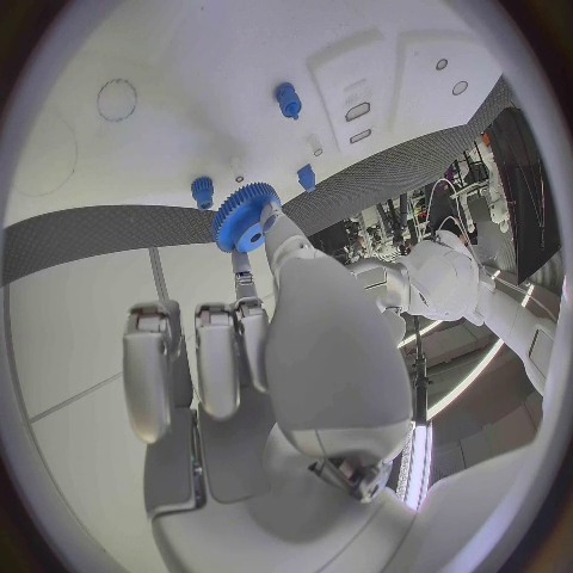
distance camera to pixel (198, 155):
10.3 cm
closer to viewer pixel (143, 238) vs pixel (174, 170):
pixel (174, 170)
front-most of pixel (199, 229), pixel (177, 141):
pixel (177, 141)
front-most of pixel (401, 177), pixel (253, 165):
pixel (253, 165)
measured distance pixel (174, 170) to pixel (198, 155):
2.3 cm
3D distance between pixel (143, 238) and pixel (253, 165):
17.2 cm
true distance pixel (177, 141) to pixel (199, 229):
16.8 cm
